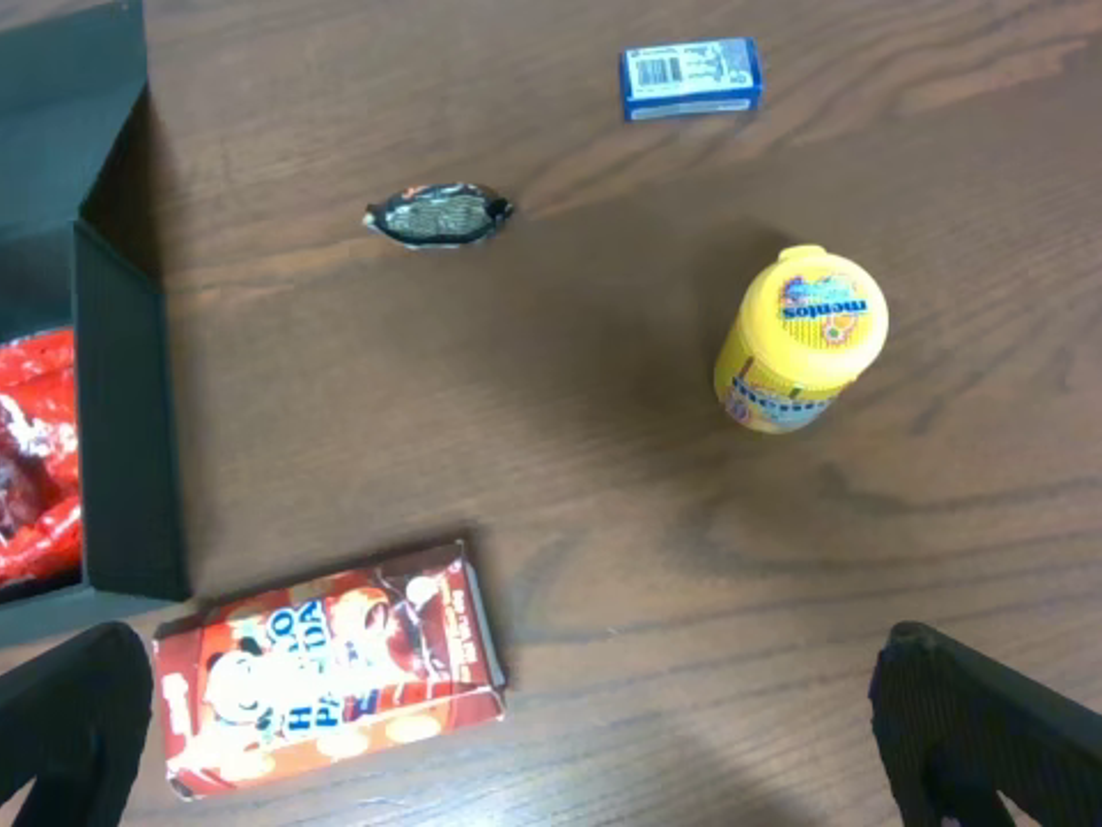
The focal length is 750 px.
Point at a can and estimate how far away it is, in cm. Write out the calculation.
Location: (806, 334)
Opposite edges: (746, 292), (844, 389)
Apparent size = √((844 − 746)² + (389 − 292)²) = 138 px
True size ≈ 5.5 cm
Distance from the camera = focal length × true size / apparent size = 750 × 5.5 / 138 = 29.9 cm
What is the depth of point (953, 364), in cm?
37.7
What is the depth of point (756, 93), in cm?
42.1
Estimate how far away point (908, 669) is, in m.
0.09
